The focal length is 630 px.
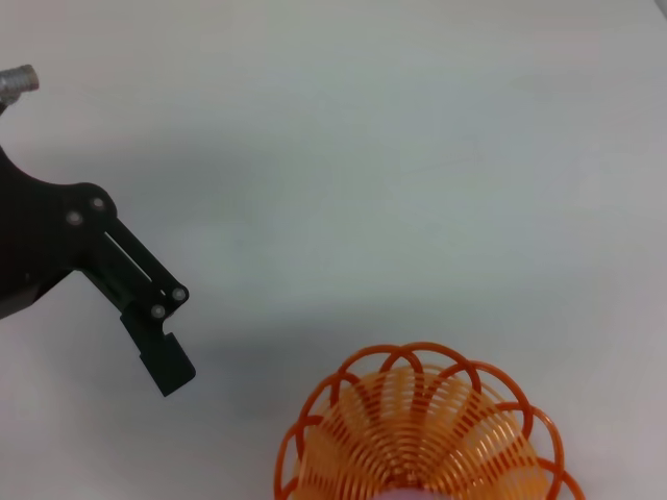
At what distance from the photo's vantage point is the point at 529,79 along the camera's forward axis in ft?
1.459

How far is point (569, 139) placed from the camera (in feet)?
1.368

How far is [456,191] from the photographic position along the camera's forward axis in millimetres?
388

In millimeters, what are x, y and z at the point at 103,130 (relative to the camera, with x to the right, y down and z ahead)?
(-146, -75, 394)

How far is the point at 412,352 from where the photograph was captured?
28.6 cm

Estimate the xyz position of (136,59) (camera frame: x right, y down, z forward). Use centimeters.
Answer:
(-13.7, -12.9, 42.9)

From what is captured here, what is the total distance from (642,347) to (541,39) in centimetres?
24.5

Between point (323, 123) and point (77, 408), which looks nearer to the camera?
point (77, 408)

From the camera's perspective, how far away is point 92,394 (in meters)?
0.307

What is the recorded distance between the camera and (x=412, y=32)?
46.3 cm

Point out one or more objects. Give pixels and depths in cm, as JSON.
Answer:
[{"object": "basket", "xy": [417, 427], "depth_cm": 29.0}]

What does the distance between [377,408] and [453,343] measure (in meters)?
0.067

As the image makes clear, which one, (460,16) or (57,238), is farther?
(460,16)

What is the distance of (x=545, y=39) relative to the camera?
1.537 feet

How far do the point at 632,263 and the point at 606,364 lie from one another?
2.73 inches

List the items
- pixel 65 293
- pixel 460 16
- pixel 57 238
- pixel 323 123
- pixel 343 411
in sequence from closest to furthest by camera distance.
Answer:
pixel 57 238 → pixel 343 411 → pixel 65 293 → pixel 323 123 → pixel 460 16

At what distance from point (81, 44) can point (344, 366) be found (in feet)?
0.991

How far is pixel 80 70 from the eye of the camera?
0.420 meters
